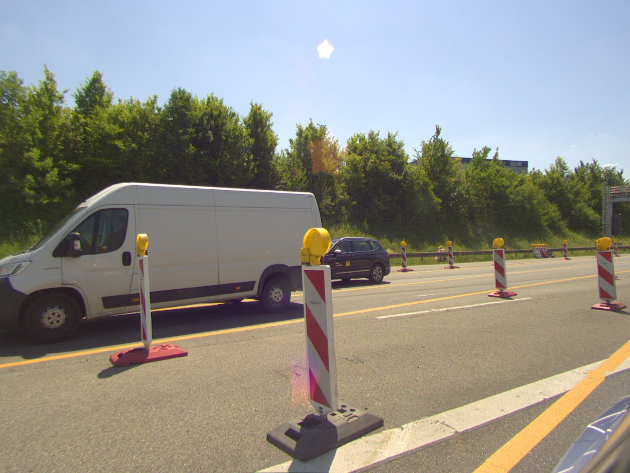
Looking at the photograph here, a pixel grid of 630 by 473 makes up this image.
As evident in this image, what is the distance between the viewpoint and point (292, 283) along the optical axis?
8379mm

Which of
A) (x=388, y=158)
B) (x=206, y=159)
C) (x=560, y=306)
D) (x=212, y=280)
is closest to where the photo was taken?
(x=212, y=280)

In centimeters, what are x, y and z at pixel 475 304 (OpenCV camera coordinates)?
(362, 149, 917)

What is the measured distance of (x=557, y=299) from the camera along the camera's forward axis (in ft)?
33.0

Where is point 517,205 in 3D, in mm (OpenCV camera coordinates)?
(22946, -3398, 46330)

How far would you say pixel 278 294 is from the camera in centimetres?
807

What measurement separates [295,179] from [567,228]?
38519 mm

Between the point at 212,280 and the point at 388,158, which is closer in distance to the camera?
the point at 212,280

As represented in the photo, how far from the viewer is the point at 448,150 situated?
143 feet

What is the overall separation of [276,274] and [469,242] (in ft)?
111

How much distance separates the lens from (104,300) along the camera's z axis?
5.94 meters

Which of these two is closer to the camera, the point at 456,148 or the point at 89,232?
the point at 89,232

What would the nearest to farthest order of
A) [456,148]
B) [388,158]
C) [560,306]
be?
1. [560,306]
2. [388,158]
3. [456,148]

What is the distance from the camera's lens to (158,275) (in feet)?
21.3

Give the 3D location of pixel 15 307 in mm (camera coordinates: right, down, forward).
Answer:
(-4373, 997, 5420)

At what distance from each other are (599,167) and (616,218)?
13.6 metres

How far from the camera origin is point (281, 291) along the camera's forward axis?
324 inches

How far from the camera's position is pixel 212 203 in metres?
7.28

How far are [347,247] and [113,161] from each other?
60.8 ft

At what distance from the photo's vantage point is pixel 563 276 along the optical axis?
55.3ft

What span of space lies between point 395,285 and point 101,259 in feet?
31.6

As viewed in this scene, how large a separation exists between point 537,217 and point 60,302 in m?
53.2

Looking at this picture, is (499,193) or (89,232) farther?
(499,193)
